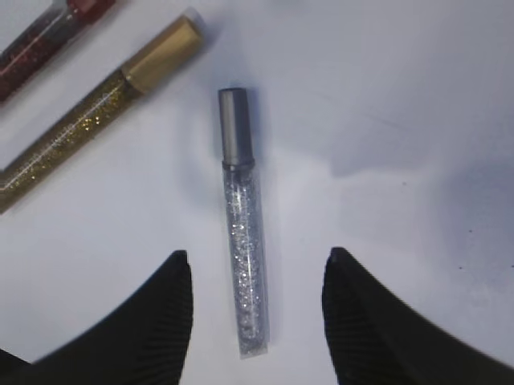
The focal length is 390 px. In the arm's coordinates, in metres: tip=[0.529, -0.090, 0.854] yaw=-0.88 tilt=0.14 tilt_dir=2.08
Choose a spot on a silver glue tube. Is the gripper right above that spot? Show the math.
Silver glue tube: pixel (242, 248)
Where the gripper would land: (270, 184)
Gap right in the picture ≈ -0.011 m
Gap up in the picture ≈ -0.026 m
Picture right, in the arm's axes = (cos(yaw), sin(yaw)) = (cos(-0.88), sin(-0.88)) = (0.637, -0.771)
Picture up, in the arm's axes = (-sin(yaw), cos(yaw)) = (0.771, 0.637)
Move = gap right × picture right + gap up × picture up = -0.011 × (0.637, -0.771) + (-0.026) × (0.771, 0.637) = (-0.027, -0.008) m
New position = tip + move = (0.529, -0.090) + (-0.027, -0.008) = (0.502, -0.098) m
Length of the move = √((-0.027)² + (-0.008)²) = 0.028 m
Lined up (within 0.02 m)? 0.028 ≥ 0.02, so no
